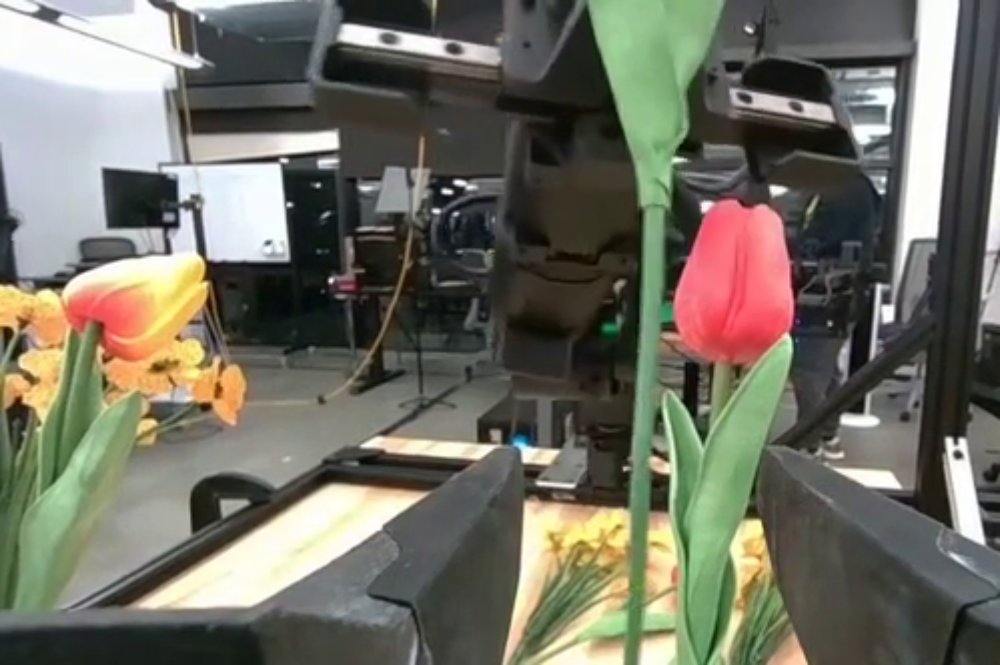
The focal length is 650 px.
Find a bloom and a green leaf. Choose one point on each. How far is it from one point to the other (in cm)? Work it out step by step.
Bloom: at (141, 293), depth ≈ 21.8 cm
Green leaf: at (65, 513), depth ≈ 20.4 cm
Difference in the image plane ≈ 7.3 cm
Depth difference = 21.8 - 20.4 = 1.4 cm
Total distance = sqrt(difference in the image plane^2 + depth difference^2) = sqrt(7.3^2 + 1.4^2) = 7.4 cm
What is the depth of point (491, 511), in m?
0.082
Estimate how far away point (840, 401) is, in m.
0.700
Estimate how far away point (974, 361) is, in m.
0.670
